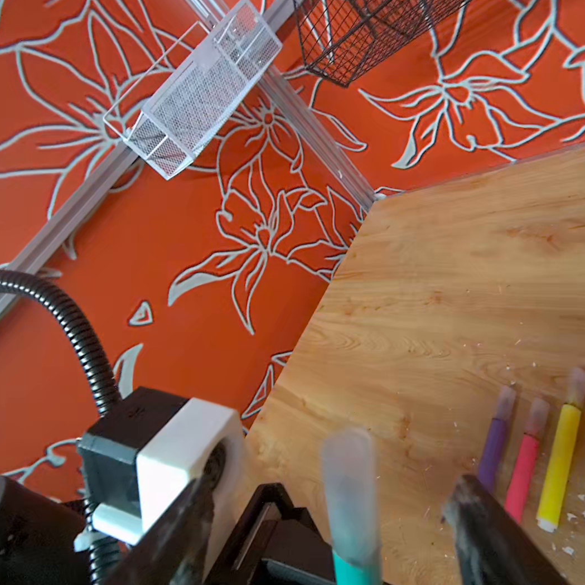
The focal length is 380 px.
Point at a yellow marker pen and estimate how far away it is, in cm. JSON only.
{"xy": [555, 485], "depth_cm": 31.0}
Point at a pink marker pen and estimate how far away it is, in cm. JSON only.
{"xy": [540, 409], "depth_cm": 35.5}
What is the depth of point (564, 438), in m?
0.324
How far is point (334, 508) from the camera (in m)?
0.108
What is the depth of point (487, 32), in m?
0.507
